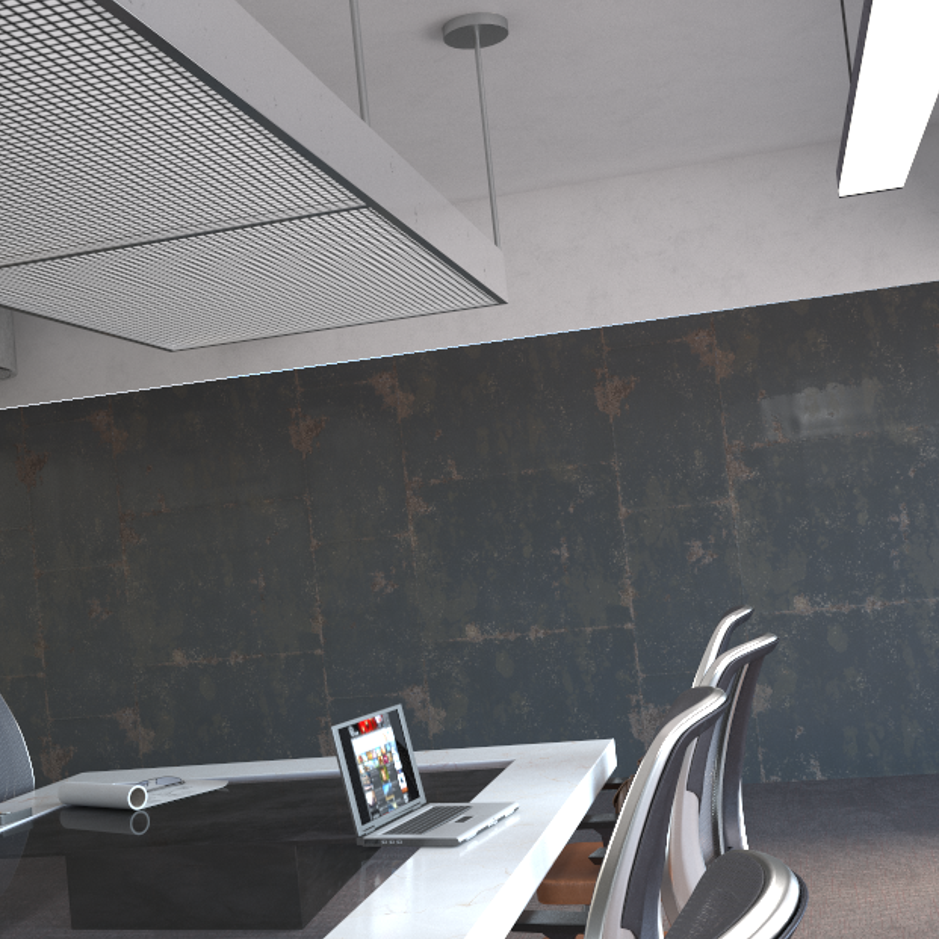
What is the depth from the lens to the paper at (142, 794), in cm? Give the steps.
Edges: (56, 783), (219, 789)
True size across the line of sight ≈ 50.3 cm
Size in the image = √((219 - 56)² + (789 - 783)²) = 163 px
Focal length ≈ 1340 px
Distance from the camera = focal length × true size / size in the image = 1340 × 50.3 / 163 = 413.5 cm
